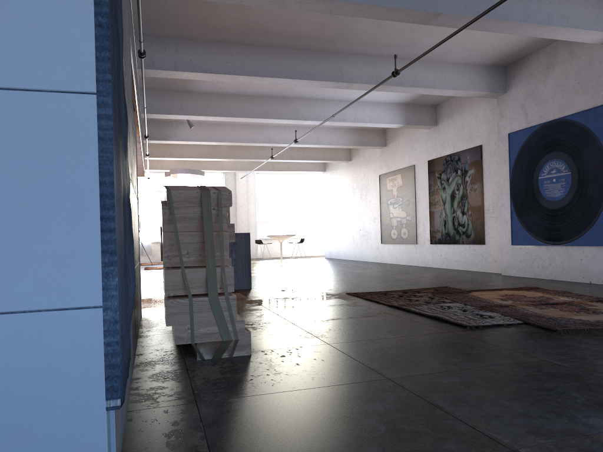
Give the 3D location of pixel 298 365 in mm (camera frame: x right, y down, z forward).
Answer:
(-168, 849, 3463)

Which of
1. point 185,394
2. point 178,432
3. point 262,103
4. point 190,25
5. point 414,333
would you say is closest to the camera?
point 178,432

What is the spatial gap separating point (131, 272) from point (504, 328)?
335 centimetres

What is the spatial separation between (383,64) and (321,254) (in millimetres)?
15344

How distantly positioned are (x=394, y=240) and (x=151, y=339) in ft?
36.7

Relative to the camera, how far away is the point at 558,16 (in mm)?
6730

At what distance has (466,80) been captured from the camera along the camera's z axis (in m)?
9.64

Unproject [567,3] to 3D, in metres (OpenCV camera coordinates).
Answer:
(3.17, -3.05, 6.78)

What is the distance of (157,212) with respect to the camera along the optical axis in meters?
21.7

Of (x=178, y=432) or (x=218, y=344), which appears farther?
(x=218, y=344)

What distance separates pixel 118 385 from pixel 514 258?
9131mm

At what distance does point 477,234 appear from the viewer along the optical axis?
1127 centimetres

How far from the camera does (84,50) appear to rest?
1.70m

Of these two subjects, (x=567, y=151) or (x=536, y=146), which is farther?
(x=536, y=146)

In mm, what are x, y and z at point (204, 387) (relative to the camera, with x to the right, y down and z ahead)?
(-685, 865, 3003)

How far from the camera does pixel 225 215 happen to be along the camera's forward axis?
384 centimetres

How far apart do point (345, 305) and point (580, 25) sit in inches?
188

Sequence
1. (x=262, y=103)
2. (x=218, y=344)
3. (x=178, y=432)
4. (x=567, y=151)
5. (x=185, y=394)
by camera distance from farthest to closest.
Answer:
(x=262, y=103), (x=567, y=151), (x=218, y=344), (x=185, y=394), (x=178, y=432)

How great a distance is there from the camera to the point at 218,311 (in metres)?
3.51

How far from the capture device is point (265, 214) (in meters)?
23.3

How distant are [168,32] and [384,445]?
290 inches

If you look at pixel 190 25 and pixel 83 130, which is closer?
pixel 83 130

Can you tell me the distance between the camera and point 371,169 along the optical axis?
1654cm
